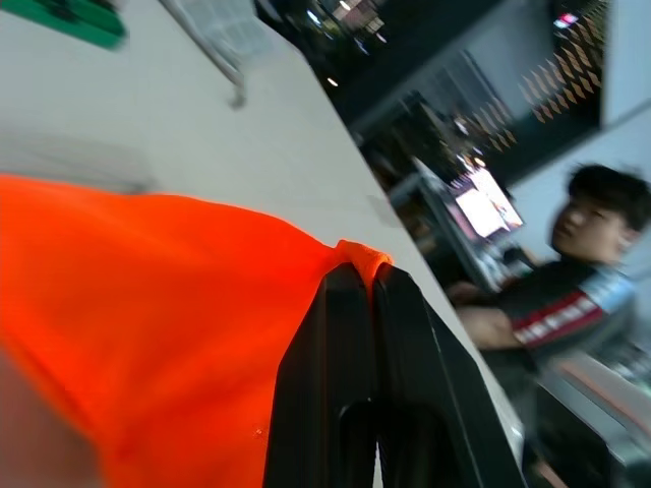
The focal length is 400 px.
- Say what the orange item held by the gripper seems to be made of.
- Fabric
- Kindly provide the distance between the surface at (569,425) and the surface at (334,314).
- 10.6 cm
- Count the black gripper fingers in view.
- Two
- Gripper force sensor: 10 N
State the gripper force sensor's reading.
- 10 N
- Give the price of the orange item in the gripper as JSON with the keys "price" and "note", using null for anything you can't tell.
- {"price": null, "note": "The price can't be told from the photo."}
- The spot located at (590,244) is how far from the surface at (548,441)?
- 94.3 cm
